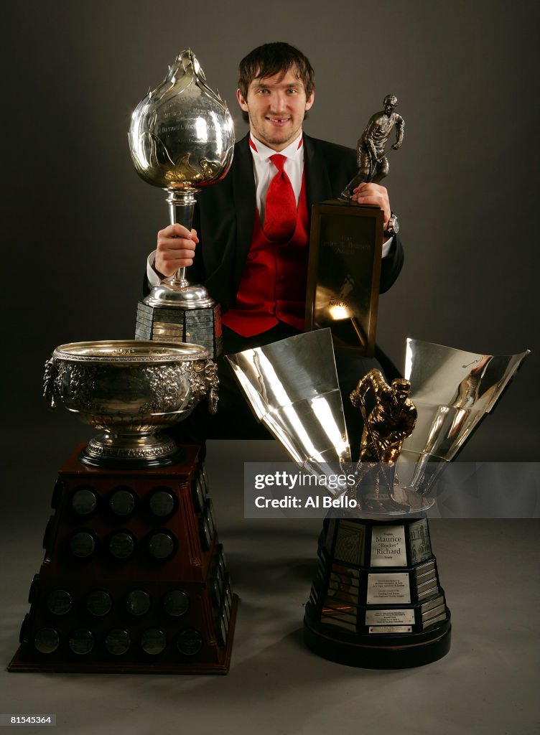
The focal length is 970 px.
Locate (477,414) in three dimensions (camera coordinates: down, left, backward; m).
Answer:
(0.12, -0.54, -2.54)

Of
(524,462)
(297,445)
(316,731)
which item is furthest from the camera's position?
(524,462)

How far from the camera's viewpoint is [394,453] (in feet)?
7.67

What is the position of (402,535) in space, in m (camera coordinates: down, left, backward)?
(0.40, -0.31, -2.29)

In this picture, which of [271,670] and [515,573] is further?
[515,573]

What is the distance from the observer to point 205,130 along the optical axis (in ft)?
8.17

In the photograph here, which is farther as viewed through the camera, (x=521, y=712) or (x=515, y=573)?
(x=515, y=573)

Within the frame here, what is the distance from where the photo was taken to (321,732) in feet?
6.73

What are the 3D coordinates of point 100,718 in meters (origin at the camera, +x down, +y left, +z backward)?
(0.76, 0.36, -2.09)

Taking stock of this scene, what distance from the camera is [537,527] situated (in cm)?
334

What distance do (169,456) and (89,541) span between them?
0.28m

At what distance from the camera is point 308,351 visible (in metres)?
2.60

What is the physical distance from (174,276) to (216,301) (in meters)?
0.29

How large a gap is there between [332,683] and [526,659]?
0.50 metres

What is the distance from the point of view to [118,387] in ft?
7.20

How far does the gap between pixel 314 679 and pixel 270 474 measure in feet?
4.68

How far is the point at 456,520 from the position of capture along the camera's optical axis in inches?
134

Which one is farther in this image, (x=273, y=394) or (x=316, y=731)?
(x=273, y=394)

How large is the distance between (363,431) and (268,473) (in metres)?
1.33

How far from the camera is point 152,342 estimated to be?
8.20 ft

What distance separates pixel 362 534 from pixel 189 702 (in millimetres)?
546

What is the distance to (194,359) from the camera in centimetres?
230

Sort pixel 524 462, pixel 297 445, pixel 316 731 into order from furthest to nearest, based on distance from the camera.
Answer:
pixel 524 462 → pixel 297 445 → pixel 316 731
